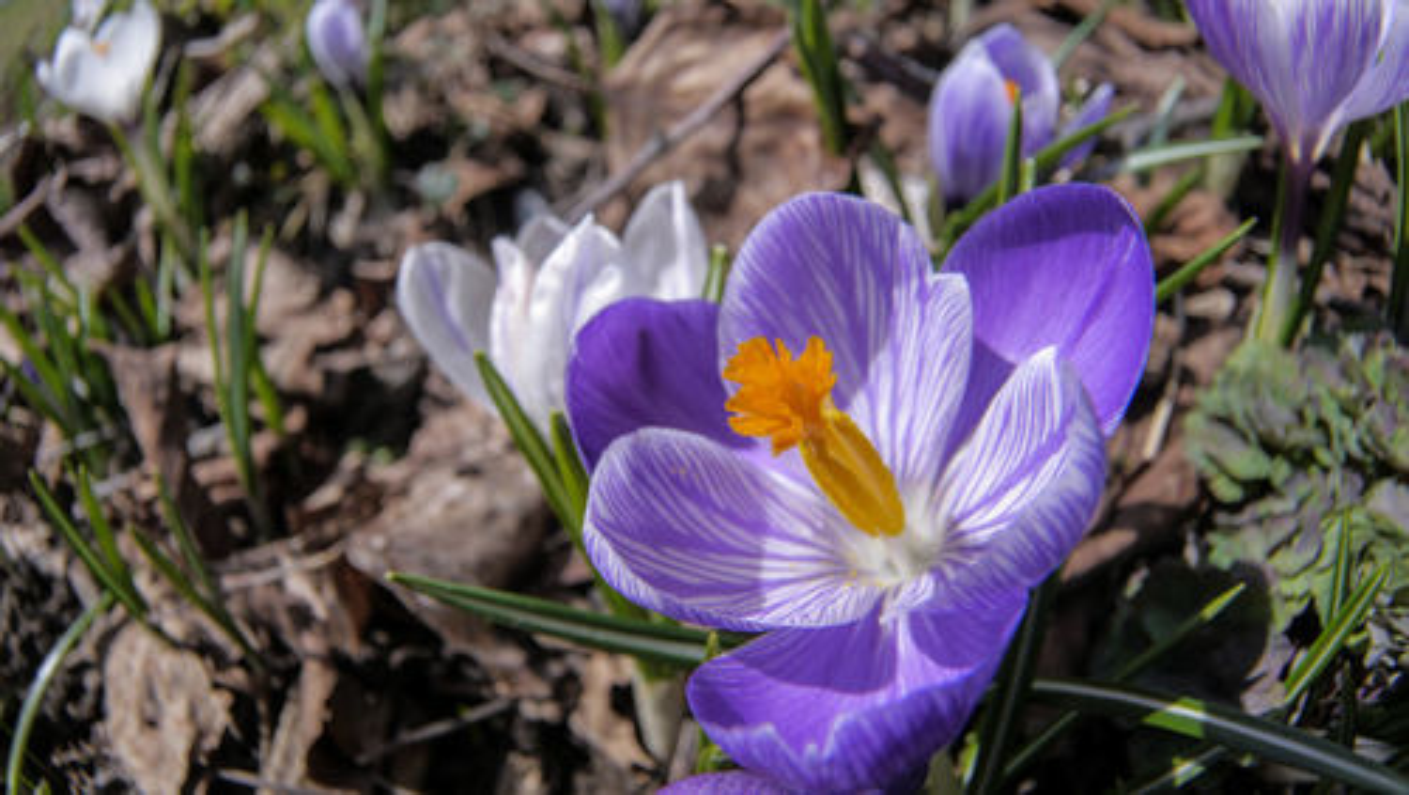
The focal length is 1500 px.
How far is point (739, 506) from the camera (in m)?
0.20
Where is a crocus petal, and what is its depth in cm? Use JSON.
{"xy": [717, 537], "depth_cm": 19.2}
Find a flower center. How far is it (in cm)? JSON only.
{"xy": [812, 429], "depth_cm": 18.2}
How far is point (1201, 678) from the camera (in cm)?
21.6
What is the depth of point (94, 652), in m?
0.26
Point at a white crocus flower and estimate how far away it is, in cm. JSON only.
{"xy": [545, 291], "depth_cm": 22.2}
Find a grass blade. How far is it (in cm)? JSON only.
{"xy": [1120, 678], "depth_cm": 21.3}
